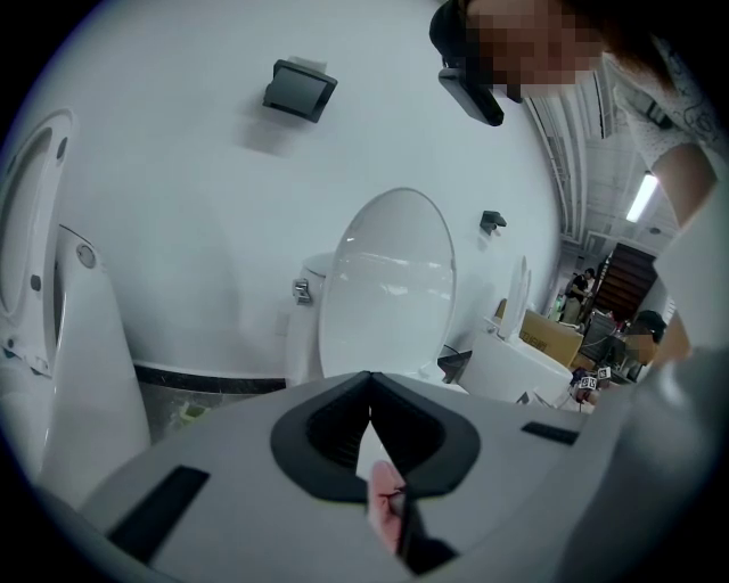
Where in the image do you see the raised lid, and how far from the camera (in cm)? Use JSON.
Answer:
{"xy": [386, 285], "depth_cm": 33.6}

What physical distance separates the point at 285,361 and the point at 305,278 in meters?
0.47

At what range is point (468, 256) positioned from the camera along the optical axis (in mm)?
938

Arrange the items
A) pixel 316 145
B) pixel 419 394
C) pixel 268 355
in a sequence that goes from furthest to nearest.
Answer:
1. pixel 268 355
2. pixel 316 145
3. pixel 419 394

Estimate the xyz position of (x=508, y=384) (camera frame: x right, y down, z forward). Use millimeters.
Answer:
(877, 588, 802)

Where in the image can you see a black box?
(300, 89)

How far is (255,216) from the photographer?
42.2 centimetres

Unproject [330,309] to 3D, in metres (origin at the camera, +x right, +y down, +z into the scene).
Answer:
(-0.059, 0.033, 0.281)

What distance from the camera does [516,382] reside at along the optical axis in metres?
0.77

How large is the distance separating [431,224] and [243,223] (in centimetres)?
50.7

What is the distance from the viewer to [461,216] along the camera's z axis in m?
0.80

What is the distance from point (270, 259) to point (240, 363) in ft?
1.37

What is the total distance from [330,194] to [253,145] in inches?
10.83

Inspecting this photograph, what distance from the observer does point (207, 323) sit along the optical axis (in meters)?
0.44

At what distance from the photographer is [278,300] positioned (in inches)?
20.95

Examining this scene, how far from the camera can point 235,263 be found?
437mm

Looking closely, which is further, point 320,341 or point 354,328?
point 354,328

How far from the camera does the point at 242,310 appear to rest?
486 millimetres

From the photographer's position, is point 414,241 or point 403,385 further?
point 414,241
